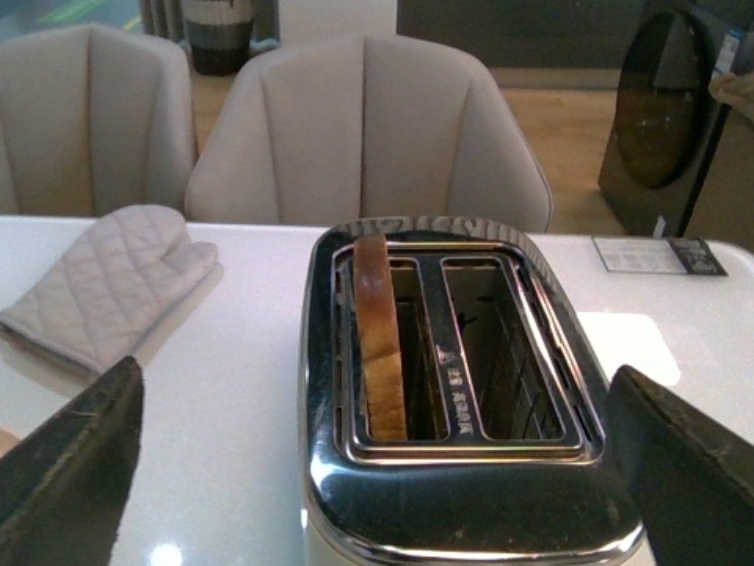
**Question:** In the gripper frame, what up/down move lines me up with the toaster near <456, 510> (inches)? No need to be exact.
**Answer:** Down 6 inches.

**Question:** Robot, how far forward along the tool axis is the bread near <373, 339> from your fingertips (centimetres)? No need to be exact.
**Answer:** Approximately 17 centimetres.

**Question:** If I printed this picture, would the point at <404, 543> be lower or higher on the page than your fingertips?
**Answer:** The point at <404, 543> is lower in the picture.

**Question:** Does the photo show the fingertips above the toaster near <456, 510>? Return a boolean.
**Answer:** True.

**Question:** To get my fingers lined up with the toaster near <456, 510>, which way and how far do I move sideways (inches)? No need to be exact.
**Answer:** Right 2 inches.

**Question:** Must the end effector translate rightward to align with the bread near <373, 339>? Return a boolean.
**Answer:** True

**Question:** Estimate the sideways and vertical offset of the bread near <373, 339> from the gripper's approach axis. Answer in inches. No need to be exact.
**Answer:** Right 1 inch; down 5 inches.

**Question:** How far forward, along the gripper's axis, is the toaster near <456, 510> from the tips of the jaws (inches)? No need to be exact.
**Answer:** Approximately 3 inches.

